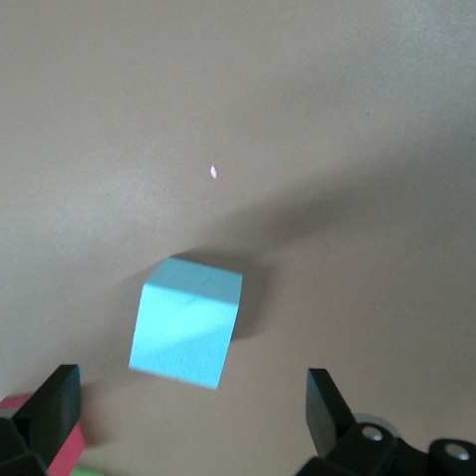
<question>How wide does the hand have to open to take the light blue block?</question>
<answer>Around 5.9 centimeters.</answer>
